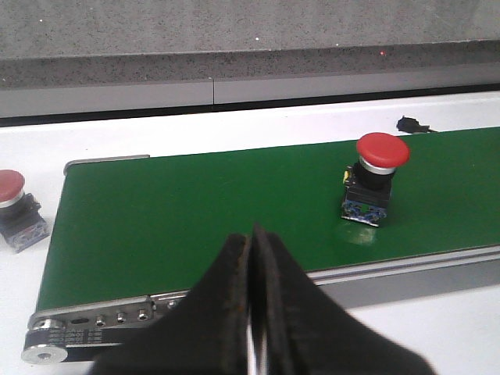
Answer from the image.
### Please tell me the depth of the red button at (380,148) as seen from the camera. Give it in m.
approximately 0.300 m

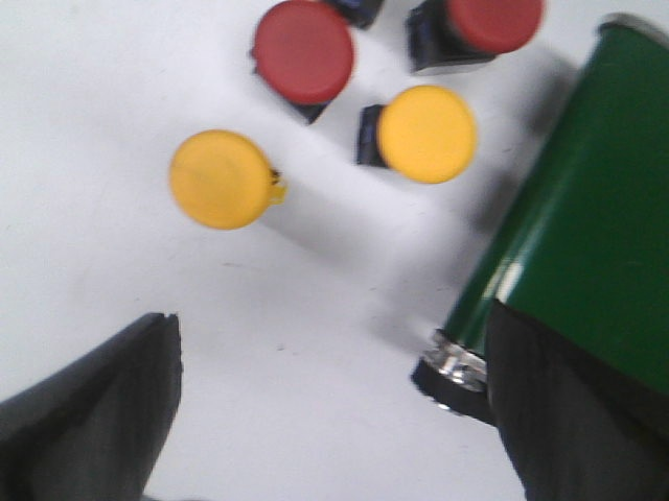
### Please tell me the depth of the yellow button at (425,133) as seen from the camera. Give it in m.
approximately 0.195 m

